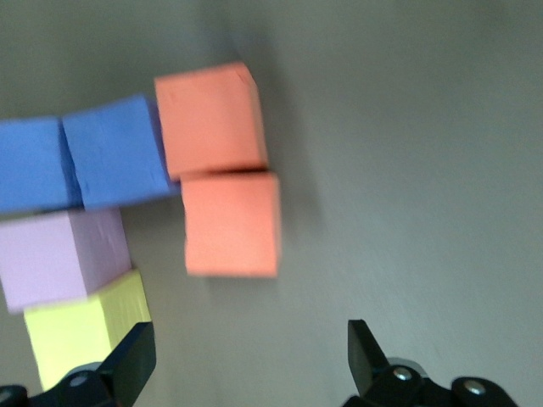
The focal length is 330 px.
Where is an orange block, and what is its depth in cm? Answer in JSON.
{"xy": [208, 106], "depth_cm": 20.2}
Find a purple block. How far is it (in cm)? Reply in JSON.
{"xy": [59, 256], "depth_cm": 21.8}
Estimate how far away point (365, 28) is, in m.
0.245
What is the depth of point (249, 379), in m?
0.279
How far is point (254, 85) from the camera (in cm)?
23.4
